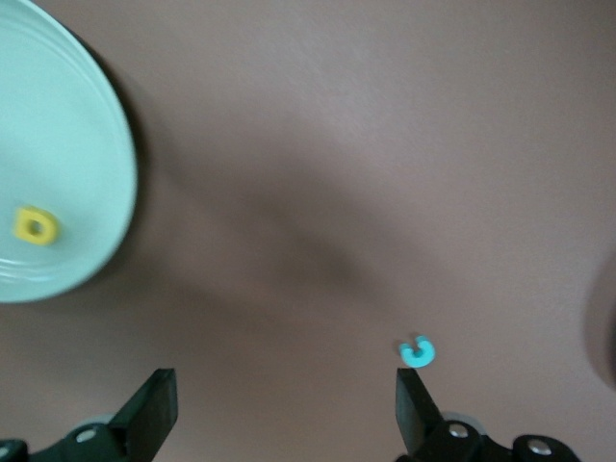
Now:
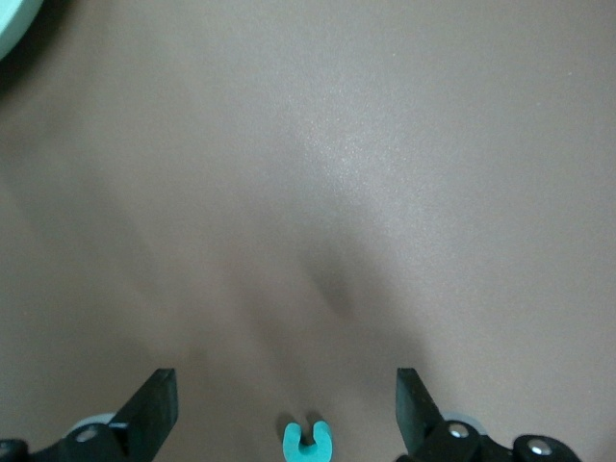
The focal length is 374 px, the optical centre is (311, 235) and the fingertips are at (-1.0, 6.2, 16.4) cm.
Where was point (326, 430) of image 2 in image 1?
[426, 340]
